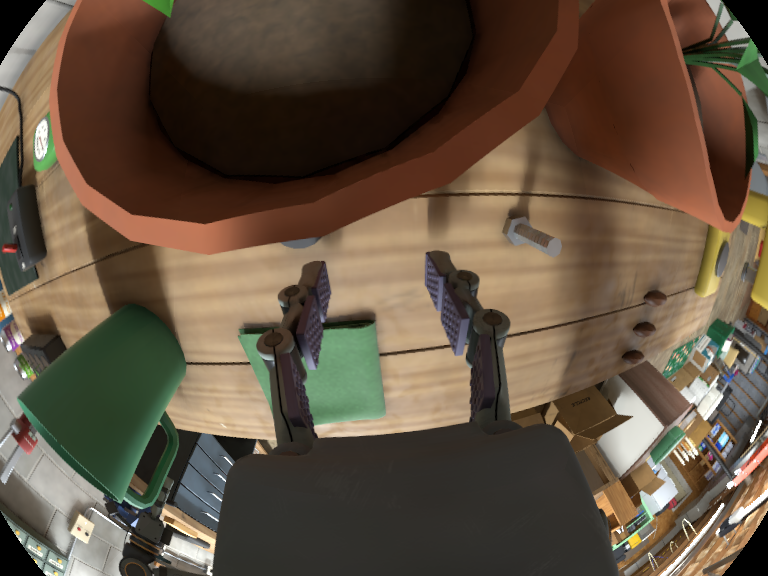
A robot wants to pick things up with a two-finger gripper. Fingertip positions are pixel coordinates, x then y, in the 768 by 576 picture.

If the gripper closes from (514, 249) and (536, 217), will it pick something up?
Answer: Yes

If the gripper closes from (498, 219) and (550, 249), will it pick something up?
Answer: Yes

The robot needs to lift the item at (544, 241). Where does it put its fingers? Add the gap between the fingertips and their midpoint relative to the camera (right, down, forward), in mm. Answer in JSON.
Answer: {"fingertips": [[504, 206], [546, 258]], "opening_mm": 53, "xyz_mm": [95, -36, 158]}

